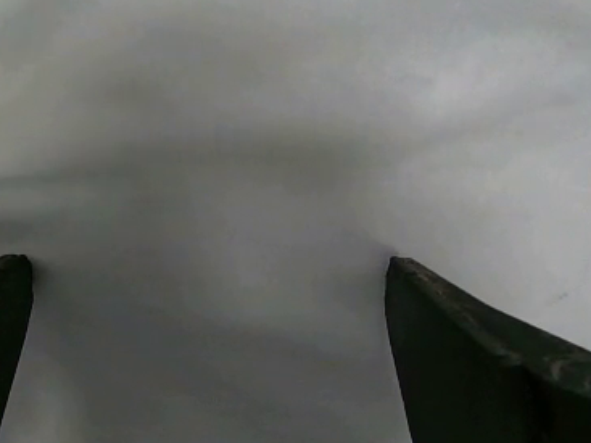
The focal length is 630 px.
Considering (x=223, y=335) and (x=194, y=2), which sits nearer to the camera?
(x=194, y=2)

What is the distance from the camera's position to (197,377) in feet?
0.514

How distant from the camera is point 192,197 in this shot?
14.5 cm

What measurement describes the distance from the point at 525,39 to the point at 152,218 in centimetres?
9.4

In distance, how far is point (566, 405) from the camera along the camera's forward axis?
2.84 inches

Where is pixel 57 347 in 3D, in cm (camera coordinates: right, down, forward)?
(-5.8, 3.1, 15.0)

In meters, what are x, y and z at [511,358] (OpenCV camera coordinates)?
(0.029, 0.018, 0.089)

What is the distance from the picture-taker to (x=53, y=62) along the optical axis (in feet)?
0.438

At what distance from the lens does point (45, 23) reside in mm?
131

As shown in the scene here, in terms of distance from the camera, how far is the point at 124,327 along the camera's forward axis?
5.95 inches

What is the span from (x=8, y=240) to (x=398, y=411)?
0.105 meters

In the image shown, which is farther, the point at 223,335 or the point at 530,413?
the point at 223,335

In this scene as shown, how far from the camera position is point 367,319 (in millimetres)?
158

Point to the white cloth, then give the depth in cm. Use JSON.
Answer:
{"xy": [256, 95], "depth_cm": 14.1}

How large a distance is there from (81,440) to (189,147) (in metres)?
0.080

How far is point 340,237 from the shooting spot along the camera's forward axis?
15.2 cm

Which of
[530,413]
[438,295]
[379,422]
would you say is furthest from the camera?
[379,422]

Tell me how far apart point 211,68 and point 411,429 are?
8.7cm
